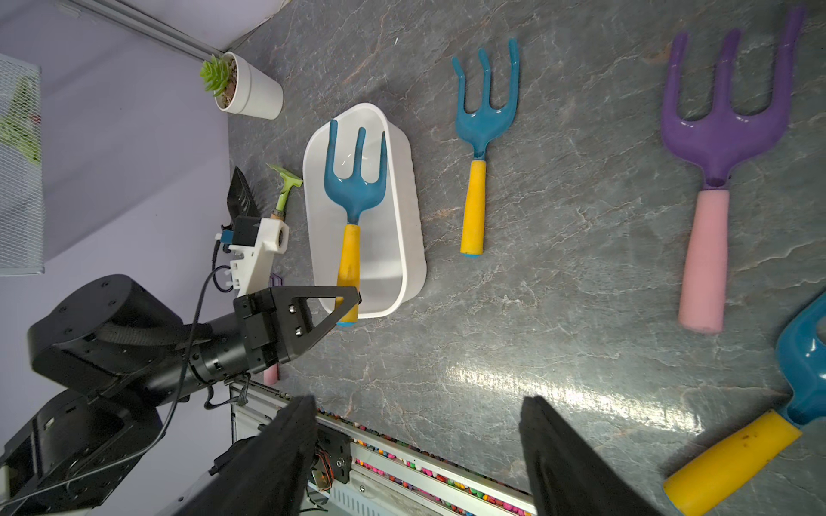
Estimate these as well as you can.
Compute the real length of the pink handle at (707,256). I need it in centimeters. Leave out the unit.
10.1
